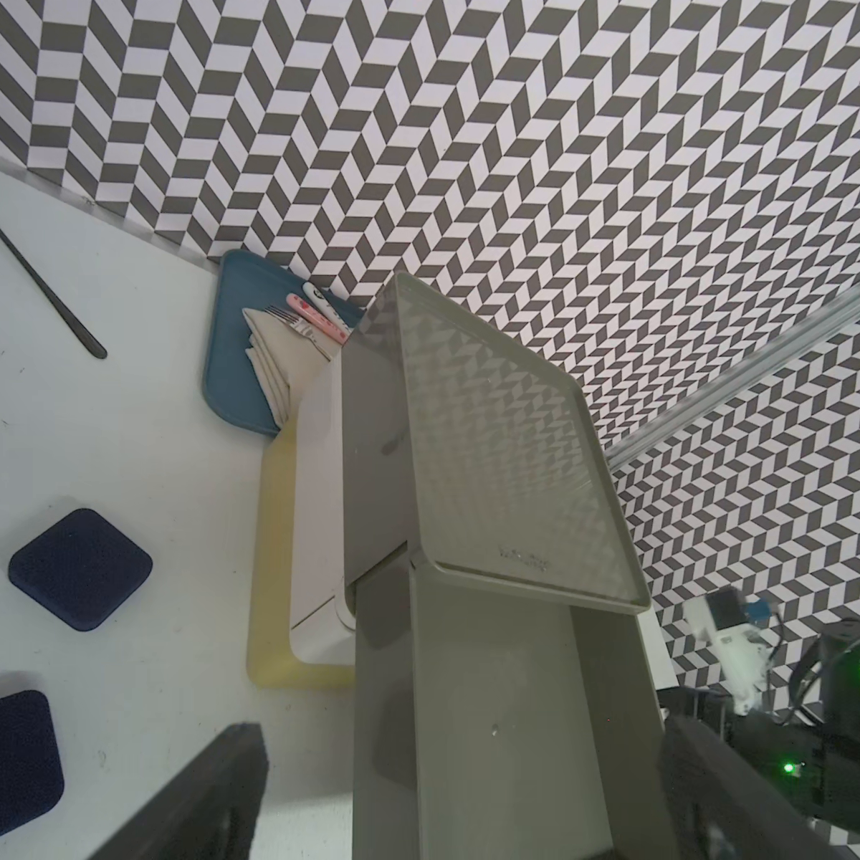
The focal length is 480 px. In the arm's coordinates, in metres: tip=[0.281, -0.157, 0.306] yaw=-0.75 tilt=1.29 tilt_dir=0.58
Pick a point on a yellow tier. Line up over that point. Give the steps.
Yellow tier: at (272, 595)
Spot straight below the gripper: (101, 851)
Offset right in the image ≈ 0.043 m
Offset up in the image ≈ 0.134 m
Image right, in the arm's axes = (cos(yaw), sin(yaw)) = (cos(-0.75), sin(-0.75)) = (0.732, -0.682)
Image up, in the arm's axes = (-sin(yaw), cos(yaw)) = (0.682, 0.732)
Move = offset right * image right + offset up * image up = 0.043 * (0.732, -0.682) + 0.134 * (0.682, 0.732) = (0.123, 0.069) m
New position = tip + move = (0.281, -0.157) + (0.123, 0.069) = (0.404, -0.088) m
Length of the move = sqrt(0.123^2 + 0.069^2) = 0.141 m
Lined up to begin with (within 0.02 m)? 0.141 >= 0.02, so no
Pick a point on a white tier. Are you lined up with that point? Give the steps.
White tier: at (317, 520)
Spot straight below the gripper: (101, 851)
Offset right in the image ≈ 0.037 m
Offset up in the image ≈ 0.155 m
Image right, in the arm's axes = (cos(yaw), sin(yaw)) = (cos(-0.75), sin(-0.75)) = (0.732, -0.682)
Image up, in the arm's axes = (-sin(yaw), cos(yaw)) = (0.682, 0.732)
Move = offset right * image right + offset up * image up = 0.037 * (0.732, -0.682) + 0.155 * (0.682, 0.732) = (0.133, 0.088) m
New position = tip + move = (0.281, -0.157) + (0.133, 0.088) = (0.414, -0.069) m
Length of the move = sqrt(0.133^2 + 0.088^2) = 0.159 m
Lined up (within 0.02 m)? 0.159 >= 0.02, so no
